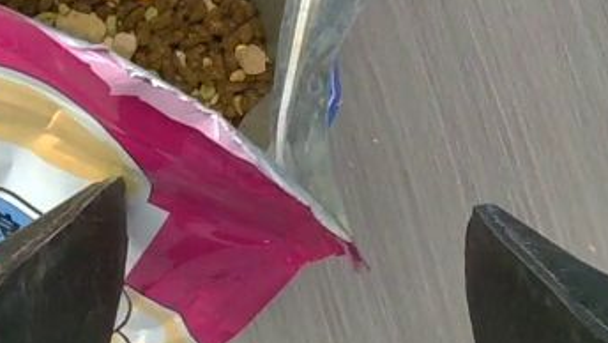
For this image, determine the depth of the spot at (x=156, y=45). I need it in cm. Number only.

30.2

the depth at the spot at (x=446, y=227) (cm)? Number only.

48.0

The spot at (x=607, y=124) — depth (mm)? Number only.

522

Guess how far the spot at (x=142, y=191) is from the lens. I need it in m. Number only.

0.147

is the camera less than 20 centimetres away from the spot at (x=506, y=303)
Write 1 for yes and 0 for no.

1

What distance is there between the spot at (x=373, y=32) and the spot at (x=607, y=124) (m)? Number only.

0.178

